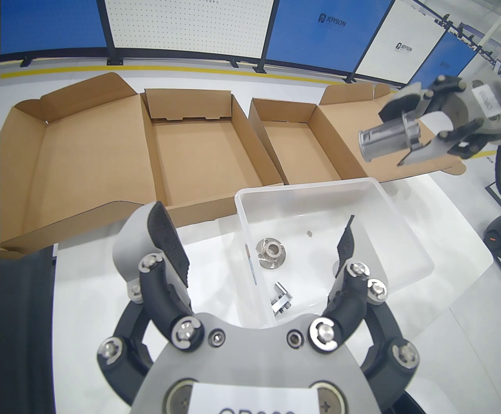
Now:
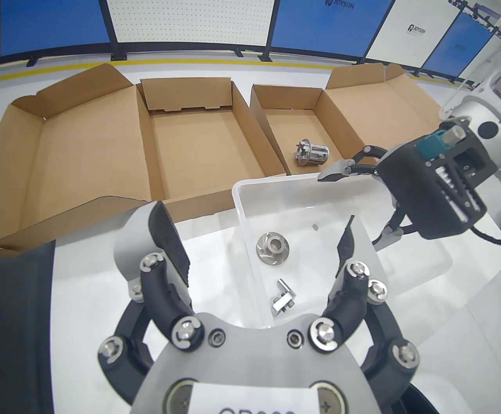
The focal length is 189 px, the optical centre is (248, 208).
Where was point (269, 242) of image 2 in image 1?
[267, 247]
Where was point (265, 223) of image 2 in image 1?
[263, 229]
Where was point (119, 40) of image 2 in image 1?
[116, 45]
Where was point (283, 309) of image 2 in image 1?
[281, 310]
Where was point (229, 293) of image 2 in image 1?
[229, 296]
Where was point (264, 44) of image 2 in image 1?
[259, 56]
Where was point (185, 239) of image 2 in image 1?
[186, 243]
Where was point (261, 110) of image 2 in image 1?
[260, 122]
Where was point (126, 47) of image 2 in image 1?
[123, 52]
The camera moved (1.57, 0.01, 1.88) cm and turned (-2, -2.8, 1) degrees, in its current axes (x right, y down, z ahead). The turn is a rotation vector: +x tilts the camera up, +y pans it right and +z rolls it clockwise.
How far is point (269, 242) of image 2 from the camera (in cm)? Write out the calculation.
Match in image 1: (267, 247)
Lens distortion: small
Corrected for the turn = (267, 247) rotated by (2, 2.8, -1) degrees = (277, 240)
Disparity in x = 277 - 269 = 8 px, too small to triangulate
Depth: about 31.0 cm
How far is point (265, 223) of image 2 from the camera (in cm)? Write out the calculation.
Match in image 1: (263, 229)
Lens distortion: small
Corrected for the turn = (263, 229) rotated by (2, 2.8, -1) degrees = (273, 222)
Disparity in x = 273 - 265 = 8 px, too small to triangulate
Depth: about 34.9 cm
